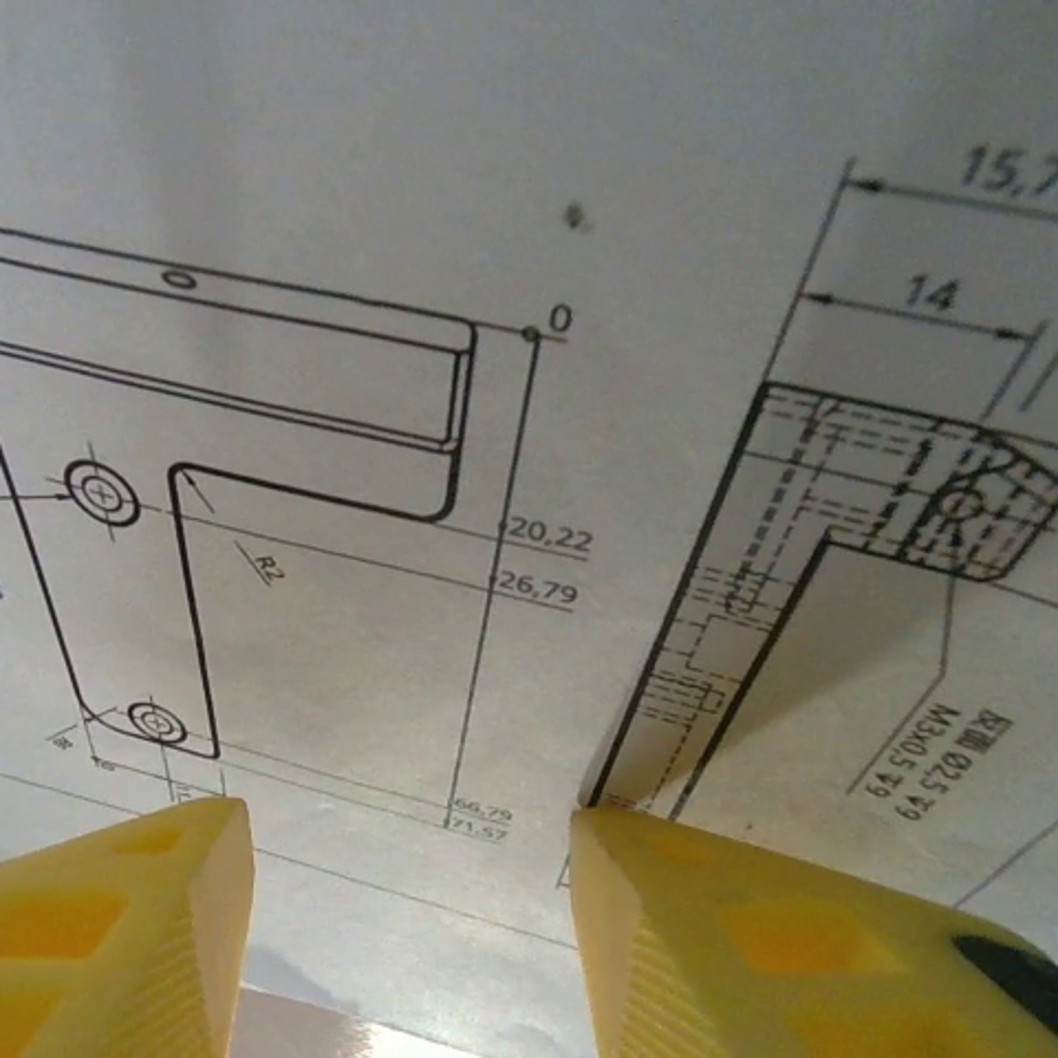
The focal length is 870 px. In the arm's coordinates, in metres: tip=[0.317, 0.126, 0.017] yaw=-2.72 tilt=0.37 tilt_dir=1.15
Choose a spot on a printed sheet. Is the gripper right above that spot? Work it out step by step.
Printed sheet: pixel (364, 263)
Going straight down, the gripper lands at: (422, 818)
Offset right in the picture ≈ -0.004 m
Offset up in the picture ≈ 0.064 m
Picture right, in the arm's axes = (cos(yaw), sin(yaw)) = (cos(-2.72), sin(-2.72)) = (-0.912, -0.409)
Picture up, in the arm's axes = (-sin(yaw), cos(yaw)) = (0.409, -0.912)
Move = offset right × picture right + offset up × picture up = -0.004 × (-0.912, -0.409) + 0.064 × (0.409, -0.912) = (0.030, -0.057) m
New position = tip + move = (0.317, 0.126) + (0.030, -0.057) = (0.347, 0.069) m
Length of the move = √(0.030² + (-0.057)²) = 0.064 m
Lined up (within 0.02 m)? 0.064 ≥ 0.02, so no
